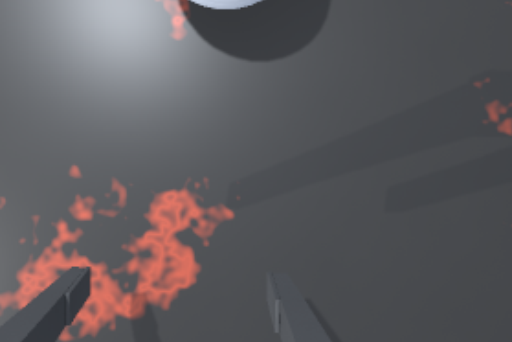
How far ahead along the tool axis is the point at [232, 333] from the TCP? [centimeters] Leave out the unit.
3.8
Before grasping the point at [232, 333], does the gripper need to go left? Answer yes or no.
no
